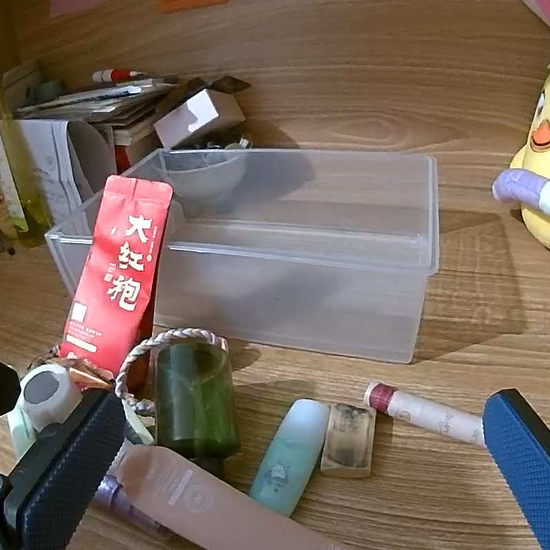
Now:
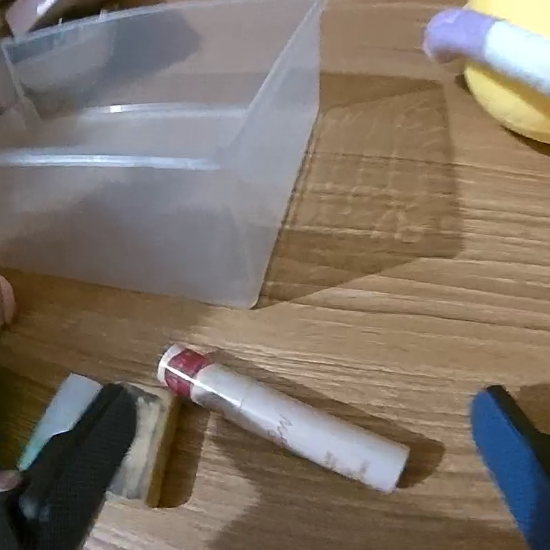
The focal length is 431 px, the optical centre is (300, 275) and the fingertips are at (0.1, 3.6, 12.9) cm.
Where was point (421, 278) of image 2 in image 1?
[505, 346]
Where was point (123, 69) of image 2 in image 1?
[250, 189]
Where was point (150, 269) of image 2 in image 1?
[337, 338]
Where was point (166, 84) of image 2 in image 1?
[291, 205]
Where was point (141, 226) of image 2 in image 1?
[335, 309]
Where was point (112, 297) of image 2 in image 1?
[303, 356]
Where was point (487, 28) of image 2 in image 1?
[541, 186]
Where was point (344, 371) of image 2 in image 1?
[469, 396]
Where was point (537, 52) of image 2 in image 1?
out of view
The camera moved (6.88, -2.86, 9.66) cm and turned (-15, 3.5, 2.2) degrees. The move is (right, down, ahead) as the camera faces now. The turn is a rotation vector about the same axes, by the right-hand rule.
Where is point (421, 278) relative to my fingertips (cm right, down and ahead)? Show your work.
In image 1: (505, 346)
Lens distortion: too large to triangulate
Depth ≈ 16.8 cm
Right of the camera = (x - centre x) * depth / focal length = (421 - 300) * 16.8 / 431 = 4.7 cm
Down from the camera = (y - centre y) * depth / focal length = (278 - 275) * 16.8 / 431 = 0.1 cm
Offset = (right, down, depth) - fingertips = (4.7, 0.1, 16.8) - (0.1, 3.6, 12.9) = (4.6, -3.5, 3.9) cm
Is that point where the fingertips would close? no
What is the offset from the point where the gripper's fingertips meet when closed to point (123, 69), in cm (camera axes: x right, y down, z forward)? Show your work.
In image 1: (250, 189)
Lens distortion: too large to triangulate
Depth ≈ 25.2 cm
Right of the camera ≈ -12.1 cm
Down from the camera ≈ -14.0 cm
Offset = (right, down, depth) - fingertips = (-12.1, -14.0, 25.2) - (0.1, 3.6, 12.9) = (-12.2, -17.6, 12.3) cm
Is that point where the fingertips would close? no
